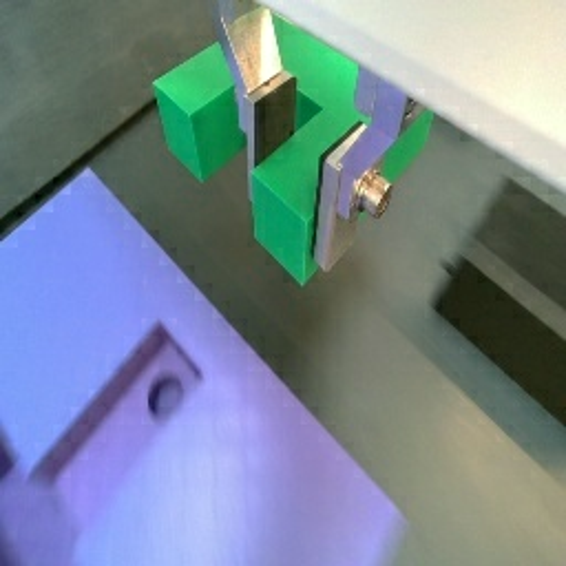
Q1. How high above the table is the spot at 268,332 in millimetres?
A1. 0 millimetres

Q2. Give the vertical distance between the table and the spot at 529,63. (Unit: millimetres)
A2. 183 millimetres

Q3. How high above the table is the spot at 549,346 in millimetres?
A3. 39 millimetres

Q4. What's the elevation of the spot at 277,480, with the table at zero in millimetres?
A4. 54 millimetres

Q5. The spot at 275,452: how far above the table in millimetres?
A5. 54 millimetres

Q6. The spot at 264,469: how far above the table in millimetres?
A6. 54 millimetres

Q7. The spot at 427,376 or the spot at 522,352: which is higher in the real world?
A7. the spot at 522,352

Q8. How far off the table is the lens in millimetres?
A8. 217 millimetres

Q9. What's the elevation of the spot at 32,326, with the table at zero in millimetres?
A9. 54 millimetres

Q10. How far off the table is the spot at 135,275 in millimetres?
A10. 54 millimetres

